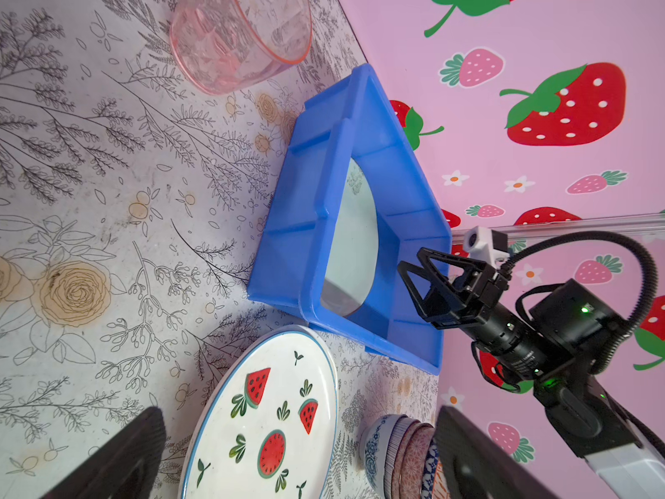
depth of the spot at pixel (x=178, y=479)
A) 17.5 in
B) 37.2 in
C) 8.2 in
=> C)
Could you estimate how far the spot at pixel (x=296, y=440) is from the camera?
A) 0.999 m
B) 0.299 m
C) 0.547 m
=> B)
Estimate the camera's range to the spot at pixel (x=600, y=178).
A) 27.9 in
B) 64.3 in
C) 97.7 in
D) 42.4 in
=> A)
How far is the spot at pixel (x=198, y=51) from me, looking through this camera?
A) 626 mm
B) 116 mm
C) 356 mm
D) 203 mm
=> D)
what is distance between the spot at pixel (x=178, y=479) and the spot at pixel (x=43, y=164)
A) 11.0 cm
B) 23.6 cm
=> B)
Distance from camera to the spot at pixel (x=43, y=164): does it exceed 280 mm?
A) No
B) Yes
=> A)
